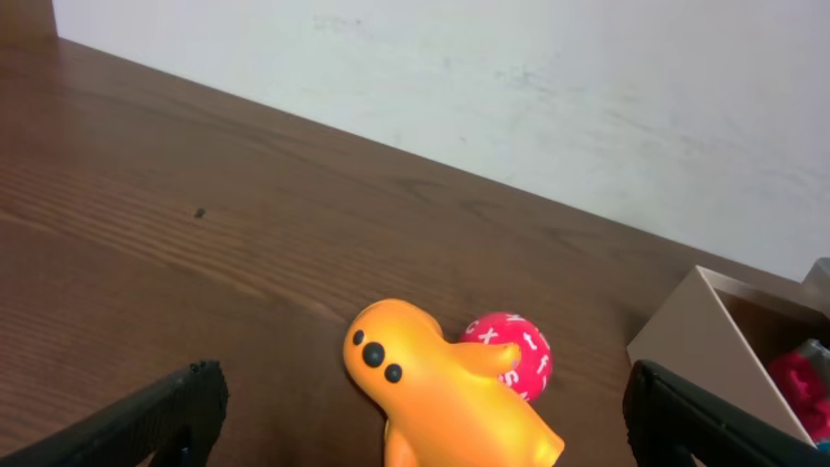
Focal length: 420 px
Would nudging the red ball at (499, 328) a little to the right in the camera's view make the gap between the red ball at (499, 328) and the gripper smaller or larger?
larger
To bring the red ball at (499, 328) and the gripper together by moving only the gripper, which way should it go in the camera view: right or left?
right
